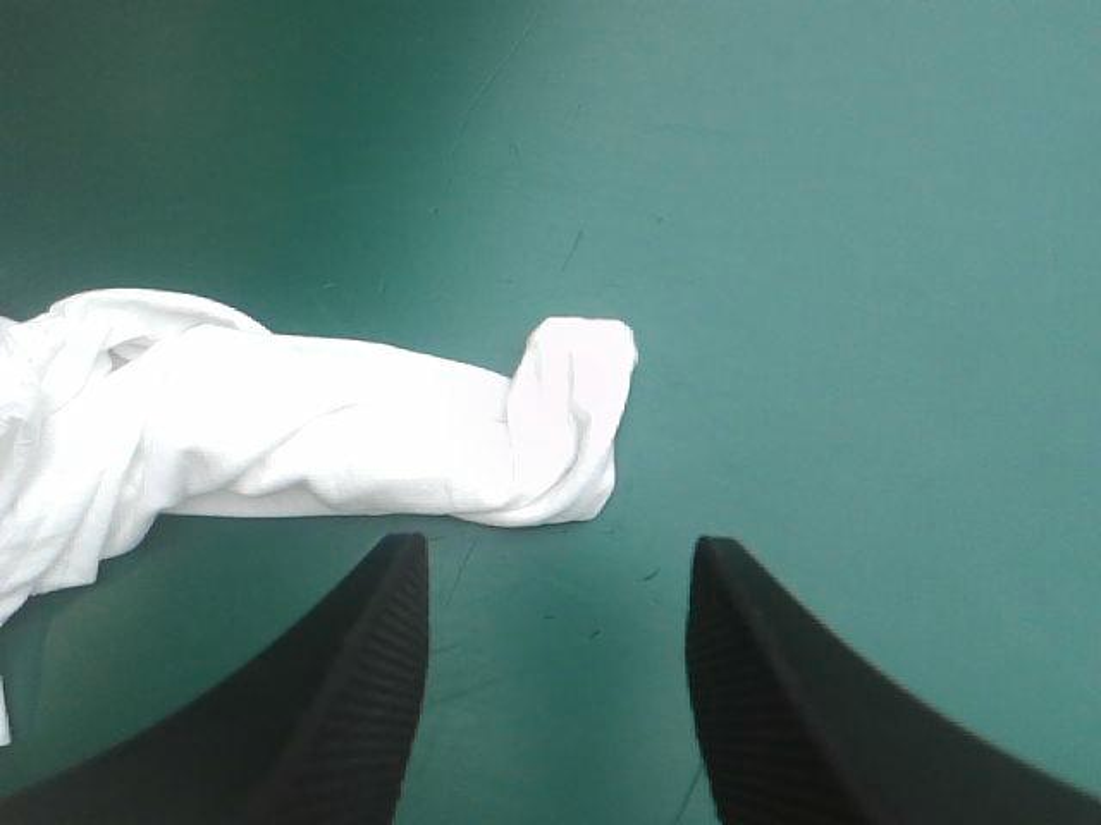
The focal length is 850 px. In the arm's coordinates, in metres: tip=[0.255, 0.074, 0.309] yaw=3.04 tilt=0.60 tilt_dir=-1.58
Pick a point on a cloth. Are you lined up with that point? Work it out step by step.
Cloth: pixel (150, 403)
Where the gripper would land if lowered vertically: (579, 583)
Error right in the image ≈ -0.175 m
Error up in the image ≈ 0.068 m
Image right, in the arm's axes = (cos(yaw), sin(yaw)) = (cos(3.04), sin(3.04)) = (-0.995, 0.101)
Image up, in the arm's axes = (-sin(yaw), cos(yaw)) = (-0.101, -0.995)
Move = error right × image right + error up × image up = -0.175 × (-0.995, 0.101) + 0.068 × (-0.101, -0.995) = (0.167, -0.085) m
Target = tip + move = (0.255, 0.074) + (0.167, -0.085) = (0.422, -0.011) m
Length of the move = √(0.167² + (-0.085)²) = 0.187 m
Lined up (within 0.02 m)? 0.187 ≥ 0.02, so no
